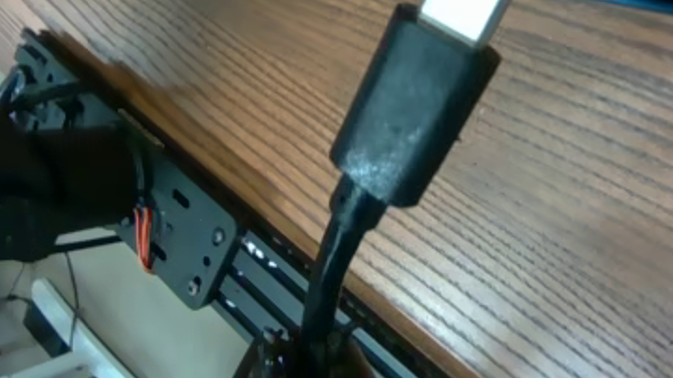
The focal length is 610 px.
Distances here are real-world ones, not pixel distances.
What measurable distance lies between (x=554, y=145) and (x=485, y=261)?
65 mm

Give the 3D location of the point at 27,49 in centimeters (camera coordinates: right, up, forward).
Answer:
(-23.3, 10.5, 44.2)

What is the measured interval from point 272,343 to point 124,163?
0.296 metres

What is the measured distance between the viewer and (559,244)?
27.9cm

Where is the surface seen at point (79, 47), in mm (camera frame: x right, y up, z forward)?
(-190, 105, 437)

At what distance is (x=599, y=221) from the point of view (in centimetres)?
27.0

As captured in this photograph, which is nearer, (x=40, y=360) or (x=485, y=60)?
(x=485, y=60)

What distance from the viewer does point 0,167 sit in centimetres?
27.4

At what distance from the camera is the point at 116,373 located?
5.916ft

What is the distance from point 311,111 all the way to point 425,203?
0.083 meters

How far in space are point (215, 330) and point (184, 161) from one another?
131.3 centimetres

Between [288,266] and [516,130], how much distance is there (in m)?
0.144

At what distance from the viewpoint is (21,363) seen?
6.902 ft

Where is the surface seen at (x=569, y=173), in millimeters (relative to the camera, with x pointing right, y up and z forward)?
(104, 7, 273)

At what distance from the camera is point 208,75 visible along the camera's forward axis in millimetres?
375

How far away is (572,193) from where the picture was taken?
0.273 metres

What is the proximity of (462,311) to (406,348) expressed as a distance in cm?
3.7

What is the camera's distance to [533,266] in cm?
28.7

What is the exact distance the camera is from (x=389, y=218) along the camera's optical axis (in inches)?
12.68

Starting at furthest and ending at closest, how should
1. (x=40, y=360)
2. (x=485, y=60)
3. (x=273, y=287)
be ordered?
(x=40, y=360) > (x=273, y=287) > (x=485, y=60)

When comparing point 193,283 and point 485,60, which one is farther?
point 193,283

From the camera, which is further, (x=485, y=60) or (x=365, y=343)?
(x=365, y=343)

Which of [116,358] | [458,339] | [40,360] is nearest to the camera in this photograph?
[458,339]
